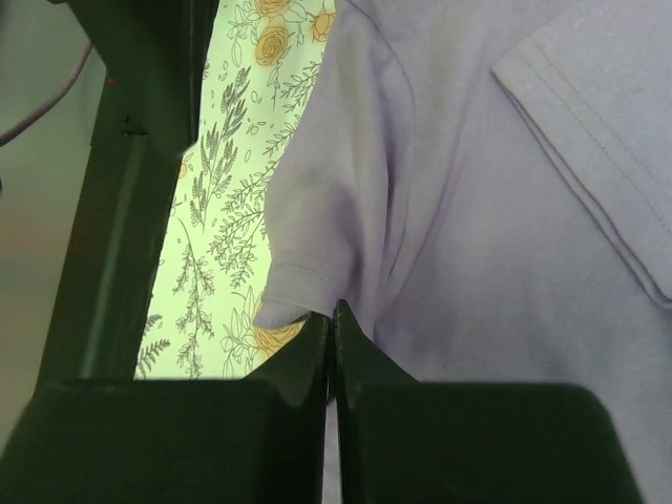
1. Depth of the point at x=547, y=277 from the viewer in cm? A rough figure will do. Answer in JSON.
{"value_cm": 16}
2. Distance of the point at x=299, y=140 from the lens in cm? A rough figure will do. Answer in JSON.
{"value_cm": 21}
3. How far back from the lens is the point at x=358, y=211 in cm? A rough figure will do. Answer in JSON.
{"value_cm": 18}
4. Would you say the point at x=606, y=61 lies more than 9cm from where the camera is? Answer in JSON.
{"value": true}
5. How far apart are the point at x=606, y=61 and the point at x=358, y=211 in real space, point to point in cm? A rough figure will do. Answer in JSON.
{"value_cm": 11}
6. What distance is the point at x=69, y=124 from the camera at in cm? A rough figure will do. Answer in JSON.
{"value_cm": 39}
